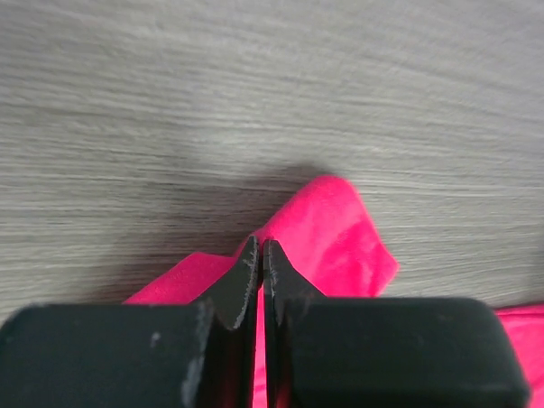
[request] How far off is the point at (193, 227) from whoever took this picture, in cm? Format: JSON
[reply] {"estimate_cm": 17.7}
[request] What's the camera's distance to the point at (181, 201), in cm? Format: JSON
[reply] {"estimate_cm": 17.1}
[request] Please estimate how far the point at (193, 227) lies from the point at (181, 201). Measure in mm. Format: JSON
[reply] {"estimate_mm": 15}
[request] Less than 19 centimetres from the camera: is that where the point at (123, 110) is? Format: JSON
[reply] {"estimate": true}
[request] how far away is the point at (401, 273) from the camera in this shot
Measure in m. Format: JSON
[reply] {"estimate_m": 0.251}
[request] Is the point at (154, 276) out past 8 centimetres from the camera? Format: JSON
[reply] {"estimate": true}
